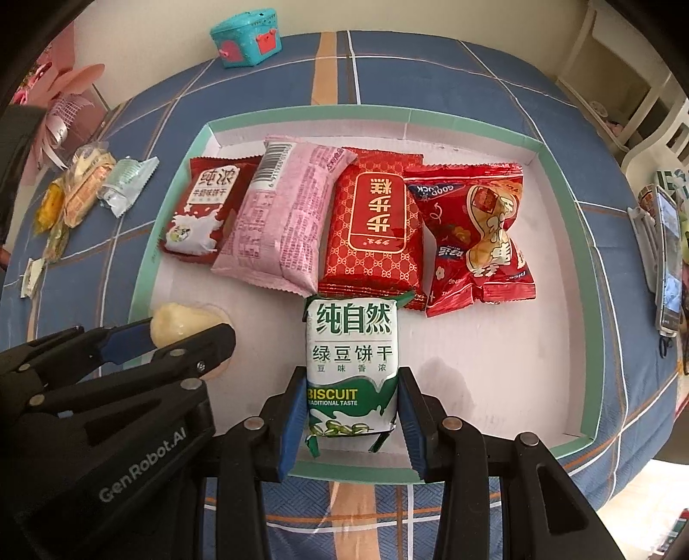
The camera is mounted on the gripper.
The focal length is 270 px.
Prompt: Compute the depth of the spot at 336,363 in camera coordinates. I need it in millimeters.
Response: roughly 111 millimeters

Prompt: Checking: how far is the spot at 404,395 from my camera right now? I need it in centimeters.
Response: roughly 10.0 centimeters

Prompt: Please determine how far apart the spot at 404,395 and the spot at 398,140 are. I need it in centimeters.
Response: roughly 18.8 centimeters

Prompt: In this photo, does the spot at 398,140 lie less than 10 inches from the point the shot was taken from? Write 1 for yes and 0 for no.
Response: 1

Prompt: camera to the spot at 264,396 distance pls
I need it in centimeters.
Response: roughly 13.8 centimeters

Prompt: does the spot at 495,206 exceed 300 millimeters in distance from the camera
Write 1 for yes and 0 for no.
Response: 0

